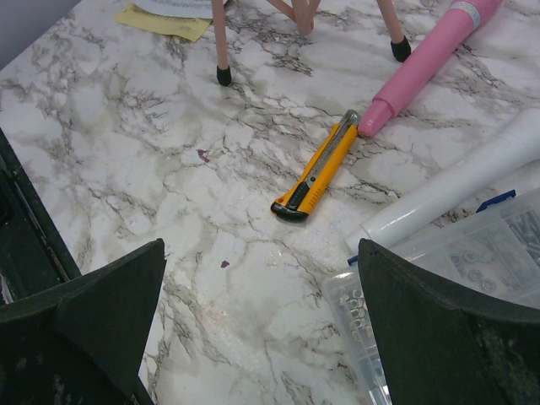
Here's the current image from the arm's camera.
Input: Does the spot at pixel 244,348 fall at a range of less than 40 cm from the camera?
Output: yes
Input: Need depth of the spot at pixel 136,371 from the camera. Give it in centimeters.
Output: 12 cm
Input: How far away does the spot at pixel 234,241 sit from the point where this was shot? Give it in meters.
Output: 0.36 m
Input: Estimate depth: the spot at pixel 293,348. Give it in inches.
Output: 12 in
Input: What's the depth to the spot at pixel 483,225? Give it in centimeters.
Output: 26 cm
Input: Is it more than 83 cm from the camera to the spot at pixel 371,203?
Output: no
